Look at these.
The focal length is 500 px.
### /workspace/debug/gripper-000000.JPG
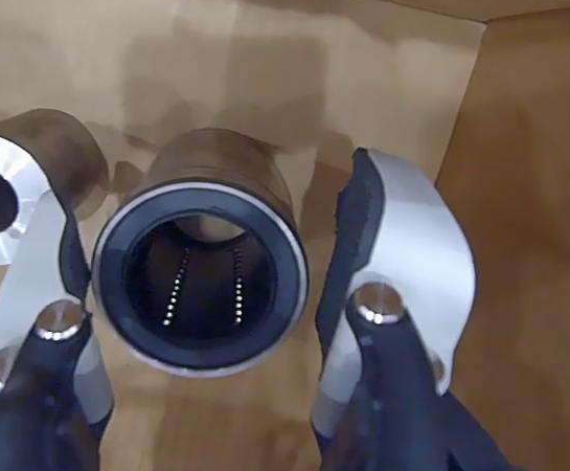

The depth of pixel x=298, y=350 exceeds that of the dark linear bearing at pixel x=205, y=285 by 2.3 inches.
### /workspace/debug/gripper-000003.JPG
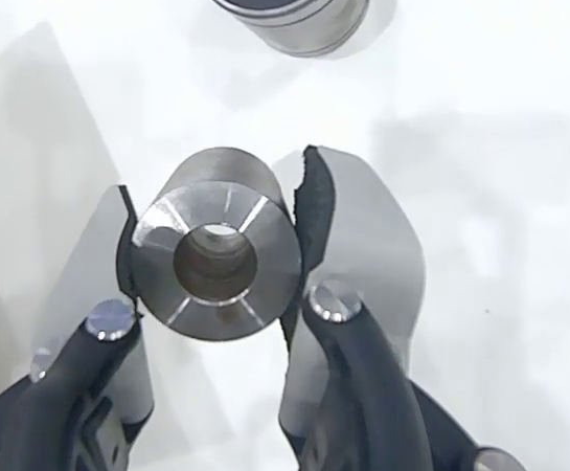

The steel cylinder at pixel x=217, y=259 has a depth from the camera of 4.1 inches.
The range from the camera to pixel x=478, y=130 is 7.8 inches.
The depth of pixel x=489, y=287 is 8.2 inches.
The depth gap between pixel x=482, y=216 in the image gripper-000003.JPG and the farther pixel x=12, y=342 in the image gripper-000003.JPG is 2.7 inches.
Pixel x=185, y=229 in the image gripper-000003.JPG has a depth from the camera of 3.9 inches.
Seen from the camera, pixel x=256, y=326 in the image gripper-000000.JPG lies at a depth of 4.5 inches.
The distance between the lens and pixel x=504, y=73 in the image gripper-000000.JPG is 6.1 inches.
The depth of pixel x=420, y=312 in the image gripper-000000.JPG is 3.4 inches.
